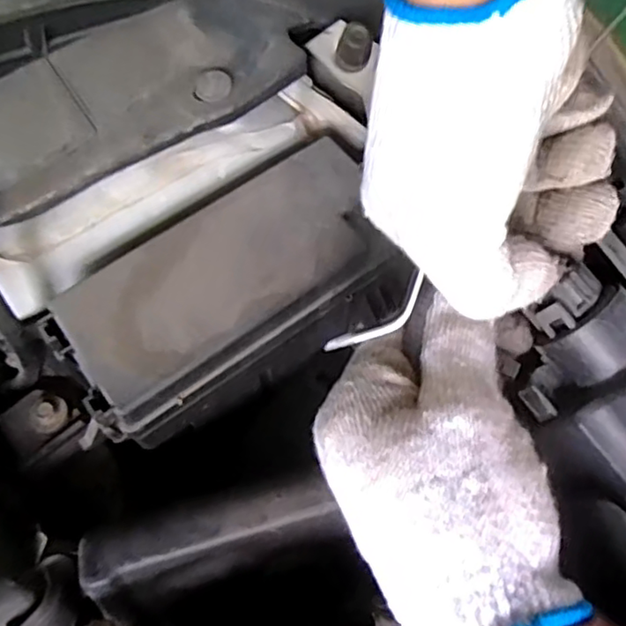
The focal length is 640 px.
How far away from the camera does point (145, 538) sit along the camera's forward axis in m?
0.31

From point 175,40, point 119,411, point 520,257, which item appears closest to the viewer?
point 520,257

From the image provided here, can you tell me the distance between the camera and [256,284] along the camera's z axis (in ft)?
1.07

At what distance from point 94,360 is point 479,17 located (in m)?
0.23

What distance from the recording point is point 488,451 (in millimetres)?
205

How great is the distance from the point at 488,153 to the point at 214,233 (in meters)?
0.17

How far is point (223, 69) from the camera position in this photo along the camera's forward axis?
13.53 inches

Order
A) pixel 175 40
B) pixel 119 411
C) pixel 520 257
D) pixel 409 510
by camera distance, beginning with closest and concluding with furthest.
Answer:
pixel 409 510 → pixel 520 257 → pixel 119 411 → pixel 175 40

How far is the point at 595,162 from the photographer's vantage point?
0.22 m

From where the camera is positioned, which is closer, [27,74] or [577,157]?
[577,157]

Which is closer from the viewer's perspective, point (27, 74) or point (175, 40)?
point (27, 74)

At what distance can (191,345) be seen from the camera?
31.2cm

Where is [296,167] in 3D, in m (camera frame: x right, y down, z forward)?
(-0.009, -0.081, 0.356)

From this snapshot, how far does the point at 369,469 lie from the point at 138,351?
0.481 ft

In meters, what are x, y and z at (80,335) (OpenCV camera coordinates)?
(-0.115, 0.011, 0.314)

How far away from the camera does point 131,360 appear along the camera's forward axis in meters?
0.31

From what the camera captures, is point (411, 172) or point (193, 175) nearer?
point (411, 172)

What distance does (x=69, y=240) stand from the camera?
0.34 meters

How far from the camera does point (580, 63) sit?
21.8cm

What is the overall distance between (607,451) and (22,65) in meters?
0.31

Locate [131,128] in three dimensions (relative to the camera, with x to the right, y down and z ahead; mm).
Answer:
(-92, -94, 325)

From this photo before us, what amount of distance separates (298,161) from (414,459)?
20.5 centimetres

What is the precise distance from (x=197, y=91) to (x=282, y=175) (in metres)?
0.06
